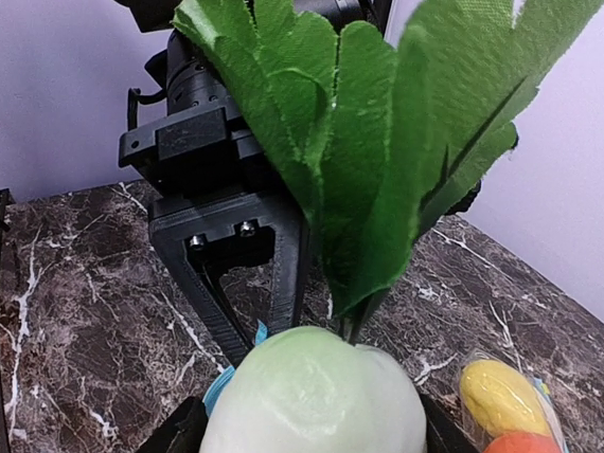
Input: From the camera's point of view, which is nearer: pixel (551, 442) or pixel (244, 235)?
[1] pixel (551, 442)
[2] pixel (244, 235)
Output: [2]
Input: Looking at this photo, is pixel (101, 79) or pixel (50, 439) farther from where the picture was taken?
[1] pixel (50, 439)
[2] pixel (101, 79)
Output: [2]
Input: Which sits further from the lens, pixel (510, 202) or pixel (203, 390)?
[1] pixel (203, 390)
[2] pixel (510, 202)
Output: [2]
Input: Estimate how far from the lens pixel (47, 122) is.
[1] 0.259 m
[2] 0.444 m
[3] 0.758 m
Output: [2]
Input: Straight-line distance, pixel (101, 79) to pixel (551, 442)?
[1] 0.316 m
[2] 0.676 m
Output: [2]
